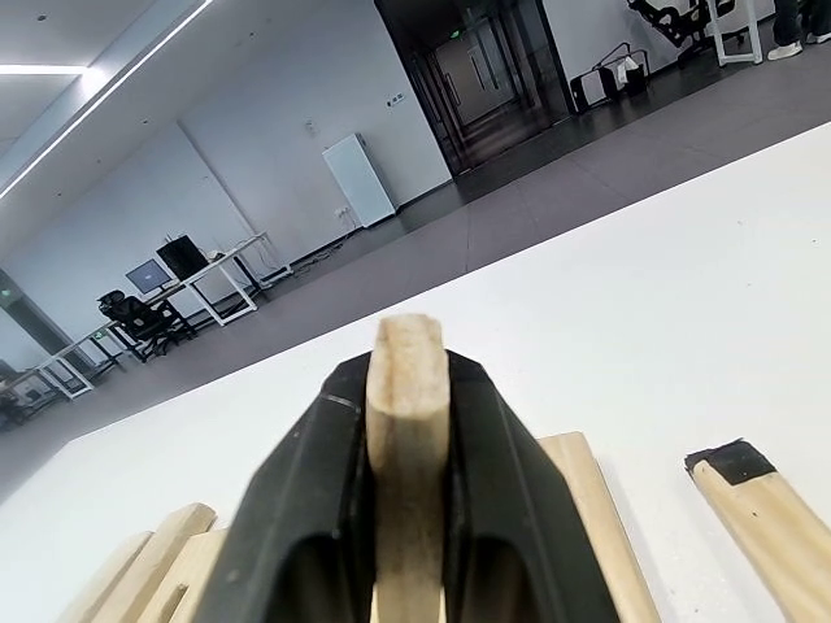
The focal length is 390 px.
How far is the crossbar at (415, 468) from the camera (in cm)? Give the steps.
Physical span ≈ 1.2 cm
Edge pixels: (372, 468), (444, 468)
Apparent span = 444 - 372 = 72 px
Distance = focal length × physical span / apparent span = 390 × 1.2 / 72 = 6.5 cm
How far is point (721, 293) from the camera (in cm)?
22.9
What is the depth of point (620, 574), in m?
0.130
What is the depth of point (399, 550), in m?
0.066
